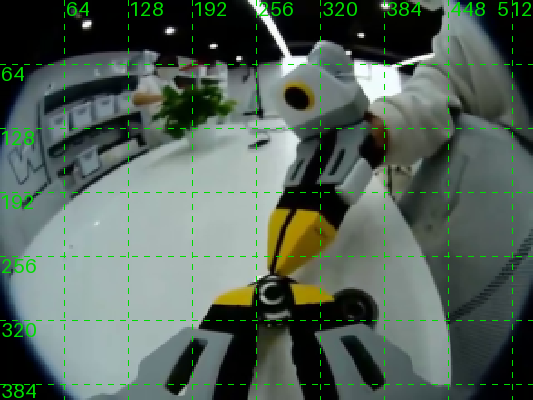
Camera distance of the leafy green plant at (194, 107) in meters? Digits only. 0.565
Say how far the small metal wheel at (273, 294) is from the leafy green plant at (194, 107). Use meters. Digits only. 0.696
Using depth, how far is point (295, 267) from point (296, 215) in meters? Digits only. 0.034
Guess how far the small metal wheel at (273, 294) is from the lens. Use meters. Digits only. 0.114
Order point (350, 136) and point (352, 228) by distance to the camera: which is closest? point (350, 136)
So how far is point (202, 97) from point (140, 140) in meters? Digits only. 2.228
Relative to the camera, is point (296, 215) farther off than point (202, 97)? no
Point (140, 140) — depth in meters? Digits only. 1.959
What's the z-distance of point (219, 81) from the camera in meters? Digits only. 3.383
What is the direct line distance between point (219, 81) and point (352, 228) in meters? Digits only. 4.546
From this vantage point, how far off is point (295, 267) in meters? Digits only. 0.111
